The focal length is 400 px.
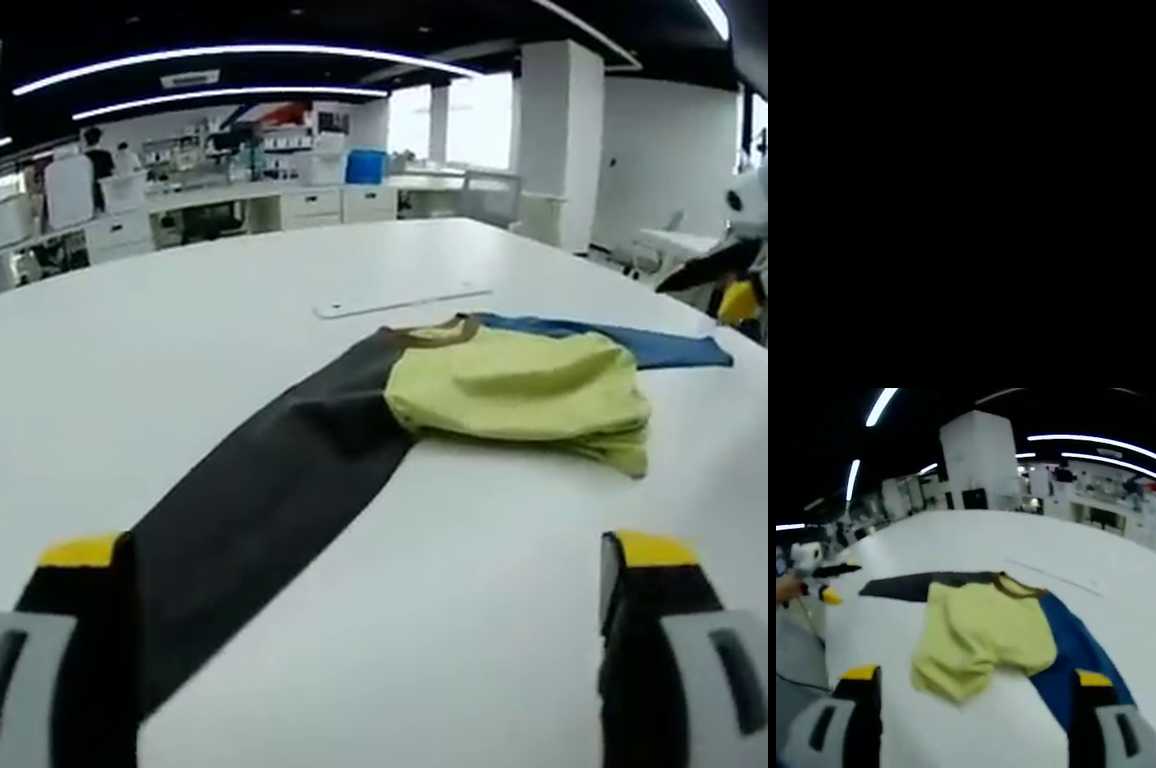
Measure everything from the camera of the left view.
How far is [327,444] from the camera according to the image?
0.302 m

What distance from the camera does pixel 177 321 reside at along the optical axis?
502 mm

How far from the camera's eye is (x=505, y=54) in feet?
12.730

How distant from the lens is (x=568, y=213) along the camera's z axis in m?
3.858

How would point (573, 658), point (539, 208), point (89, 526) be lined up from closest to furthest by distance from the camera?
point (573, 658) < point (89, 526) < point (539, 208)

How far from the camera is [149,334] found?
1.525 feet

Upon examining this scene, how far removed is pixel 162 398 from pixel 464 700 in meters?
0.354

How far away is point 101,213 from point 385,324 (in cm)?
222.5

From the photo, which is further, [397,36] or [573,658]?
[397,36]

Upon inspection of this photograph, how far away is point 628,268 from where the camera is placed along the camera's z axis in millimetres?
2795

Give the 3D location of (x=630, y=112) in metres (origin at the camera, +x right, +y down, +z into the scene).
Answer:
(3.179, -3.354, 3.444)

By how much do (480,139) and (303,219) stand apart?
14.092 feet

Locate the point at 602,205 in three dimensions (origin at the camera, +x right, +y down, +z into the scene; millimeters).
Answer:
(2914, -2311, 4338)

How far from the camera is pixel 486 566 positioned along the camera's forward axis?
0.727 ft

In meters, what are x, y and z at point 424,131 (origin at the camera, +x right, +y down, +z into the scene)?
(0.742, -4.329, 5.899)

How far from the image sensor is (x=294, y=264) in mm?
732

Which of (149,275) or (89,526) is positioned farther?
(149,275)

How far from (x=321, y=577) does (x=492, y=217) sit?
2.900 metres

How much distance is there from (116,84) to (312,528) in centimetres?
680.5

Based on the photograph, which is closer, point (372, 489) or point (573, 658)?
point (573, 658)

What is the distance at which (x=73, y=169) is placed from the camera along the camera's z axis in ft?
4.700

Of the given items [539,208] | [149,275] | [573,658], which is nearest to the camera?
[573,658]

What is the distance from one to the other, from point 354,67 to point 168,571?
7504mm
